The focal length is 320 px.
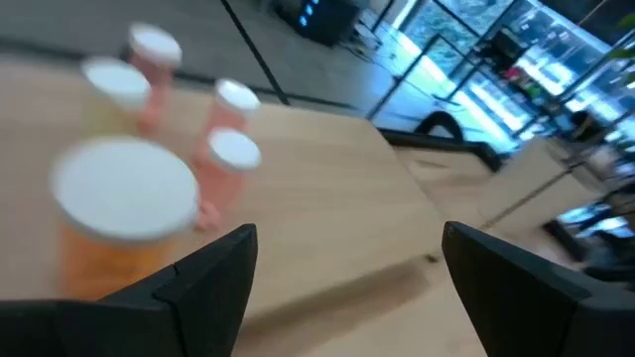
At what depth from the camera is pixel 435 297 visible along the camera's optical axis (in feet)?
1.105

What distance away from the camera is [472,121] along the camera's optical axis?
3.540 m

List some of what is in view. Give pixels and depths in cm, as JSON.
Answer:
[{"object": "orange bottle", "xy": [125, 223], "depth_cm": 9.4}]

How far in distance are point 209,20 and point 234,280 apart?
2.909m

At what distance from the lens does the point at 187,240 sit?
0.596 ft

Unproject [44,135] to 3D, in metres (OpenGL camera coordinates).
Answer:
(-0.148, 0.025, -0.170)

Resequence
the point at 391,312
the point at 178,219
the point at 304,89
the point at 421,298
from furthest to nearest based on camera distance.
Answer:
the point at 304,89
the point at 421,298
the point at 391,312
the point at 178,219

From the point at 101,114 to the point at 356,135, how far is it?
29.3 centimetres

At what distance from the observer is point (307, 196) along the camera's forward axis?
0.268 metres

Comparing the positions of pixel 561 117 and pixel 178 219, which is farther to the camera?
pixel 561 117

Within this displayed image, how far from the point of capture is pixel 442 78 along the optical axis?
13.742 feet

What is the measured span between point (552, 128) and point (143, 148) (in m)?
4.193

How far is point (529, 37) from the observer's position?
3658 millimetres

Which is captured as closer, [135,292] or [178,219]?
[135,292]

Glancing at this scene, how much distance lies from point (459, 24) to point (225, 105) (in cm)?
467.8

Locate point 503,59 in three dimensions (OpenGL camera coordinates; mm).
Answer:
(2171, 1441, -3775)

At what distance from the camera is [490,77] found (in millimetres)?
3827

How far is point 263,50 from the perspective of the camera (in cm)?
267.5
